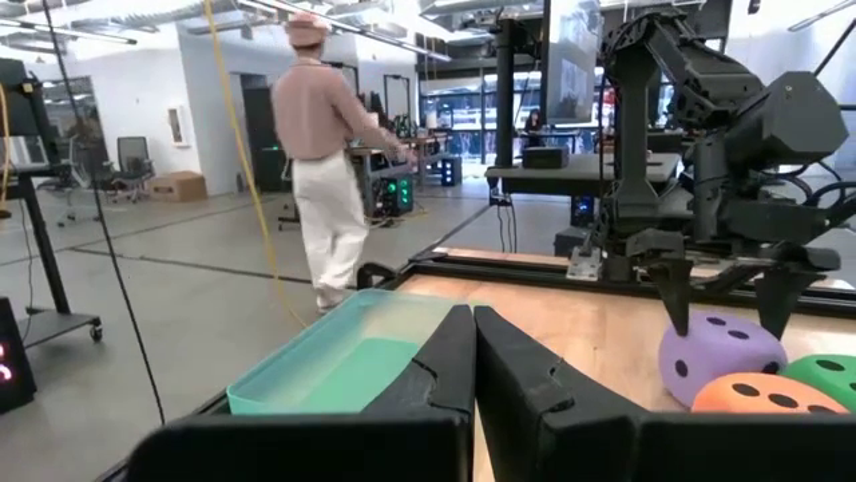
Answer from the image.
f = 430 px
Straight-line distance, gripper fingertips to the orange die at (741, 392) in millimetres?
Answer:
316 millimetres
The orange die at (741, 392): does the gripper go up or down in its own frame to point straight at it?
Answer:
Down
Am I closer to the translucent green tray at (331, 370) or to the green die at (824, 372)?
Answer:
The green die
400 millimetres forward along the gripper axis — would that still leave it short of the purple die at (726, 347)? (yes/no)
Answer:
No
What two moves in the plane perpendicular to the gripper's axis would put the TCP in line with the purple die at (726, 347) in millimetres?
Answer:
Right: 253 millimetres, down: 161 millimetres
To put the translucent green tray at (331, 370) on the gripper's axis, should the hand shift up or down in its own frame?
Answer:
Down
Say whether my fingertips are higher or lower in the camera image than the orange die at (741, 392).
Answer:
Higher
